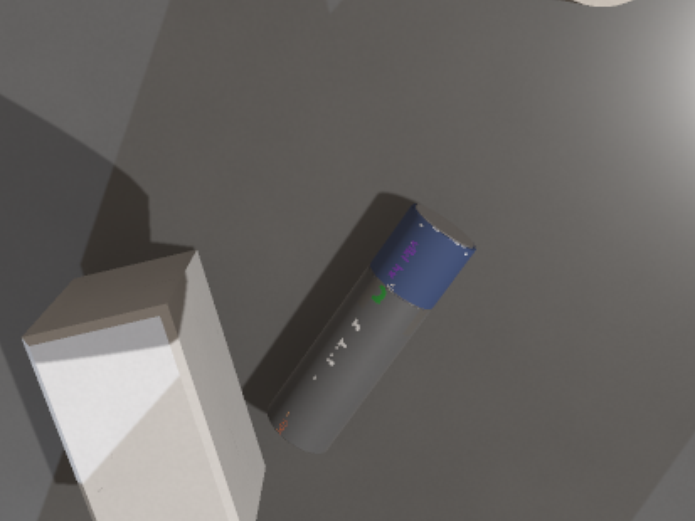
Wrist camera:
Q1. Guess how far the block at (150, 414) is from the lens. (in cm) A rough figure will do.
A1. approximately 15 cm

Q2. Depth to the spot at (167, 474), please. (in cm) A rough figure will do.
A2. approximately 15 cm

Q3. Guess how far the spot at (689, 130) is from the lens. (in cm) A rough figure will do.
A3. approximately 16 cm

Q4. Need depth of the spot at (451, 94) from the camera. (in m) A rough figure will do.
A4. approximately 0.16 m

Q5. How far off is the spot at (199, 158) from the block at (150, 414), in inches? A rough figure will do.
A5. approximately 2 in

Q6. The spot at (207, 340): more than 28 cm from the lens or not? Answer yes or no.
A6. no

